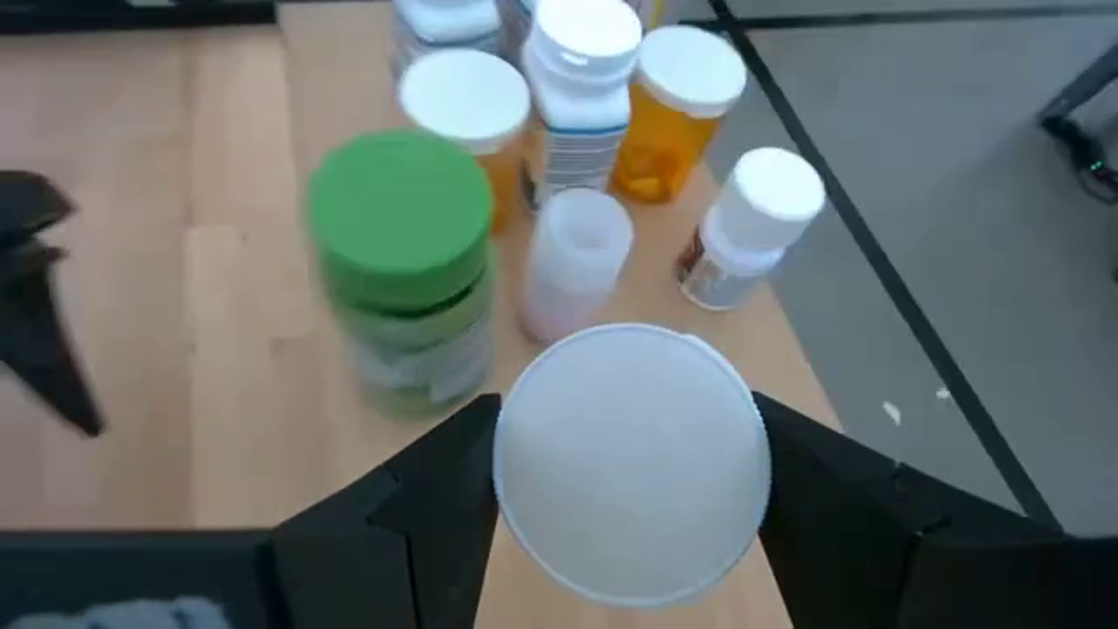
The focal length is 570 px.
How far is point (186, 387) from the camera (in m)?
0.342
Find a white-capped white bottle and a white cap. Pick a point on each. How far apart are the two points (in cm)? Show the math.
White-capped white bottle: at (584, 41), depth ~ 19.7 cm
White cap: at (463, 89), depth ~ 20.2 cm
Difference in the image plane ~ 4.6 cm
Depth difference = 20.2 - 19.7 = 0.5 cm
Distance = sqrt(difference in the image plane**2 + depth difference**2) = sqrt(4.6**2 + 0.5**2) = 4.6 cm
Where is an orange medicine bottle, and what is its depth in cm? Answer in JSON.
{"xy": [689, 84], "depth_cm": 22.4}
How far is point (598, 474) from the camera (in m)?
0.088
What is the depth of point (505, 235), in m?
0.255
